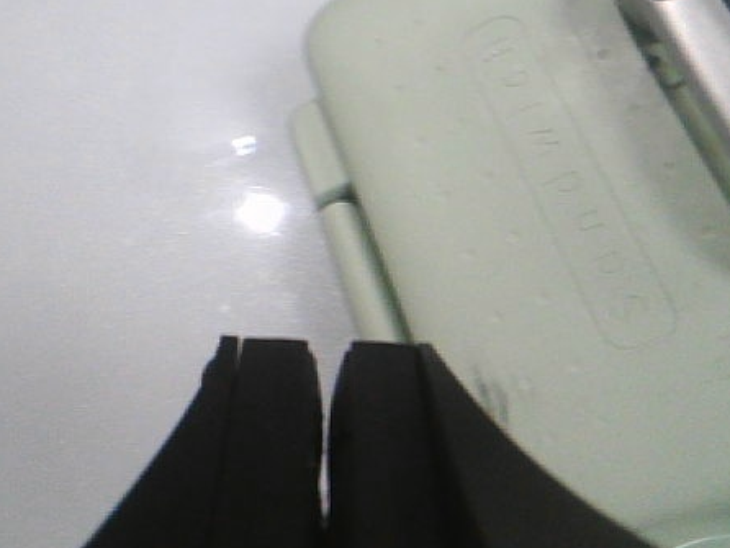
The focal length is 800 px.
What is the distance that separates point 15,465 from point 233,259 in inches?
6.01

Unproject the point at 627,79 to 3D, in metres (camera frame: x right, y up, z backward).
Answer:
(0.102, 0.076, -0.312)

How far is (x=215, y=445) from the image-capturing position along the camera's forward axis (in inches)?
3.46

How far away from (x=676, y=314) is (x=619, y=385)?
0.03 metres

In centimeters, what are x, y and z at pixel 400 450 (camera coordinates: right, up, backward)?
(0.4, -2.0, -9.5)

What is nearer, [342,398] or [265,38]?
[342,398]

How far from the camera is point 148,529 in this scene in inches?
2.91

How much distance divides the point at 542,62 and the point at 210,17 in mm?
258

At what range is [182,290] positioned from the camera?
0.44m

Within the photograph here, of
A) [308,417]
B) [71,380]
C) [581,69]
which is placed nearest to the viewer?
[308,417]

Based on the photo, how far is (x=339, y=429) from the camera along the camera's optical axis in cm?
10.1

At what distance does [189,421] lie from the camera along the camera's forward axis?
3.63 inches

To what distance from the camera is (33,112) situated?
49.1cm

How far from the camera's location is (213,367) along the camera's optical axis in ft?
0.35

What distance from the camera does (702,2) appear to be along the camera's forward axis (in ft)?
0.90

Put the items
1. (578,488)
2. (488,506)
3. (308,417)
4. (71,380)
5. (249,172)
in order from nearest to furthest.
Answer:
(488,506), (308,417), (578,488), (71,380), (249,172)

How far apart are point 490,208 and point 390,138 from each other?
55 mm

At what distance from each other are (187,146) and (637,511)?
0.31 meters

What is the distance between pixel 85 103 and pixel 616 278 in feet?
1.13

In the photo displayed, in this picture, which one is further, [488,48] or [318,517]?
[488,48]

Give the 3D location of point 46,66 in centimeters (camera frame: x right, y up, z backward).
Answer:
(-20.4, 13.3, -50.2)

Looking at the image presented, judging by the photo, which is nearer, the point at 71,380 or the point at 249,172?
the point at 71,380

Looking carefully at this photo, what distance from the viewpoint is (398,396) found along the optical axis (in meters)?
0.10
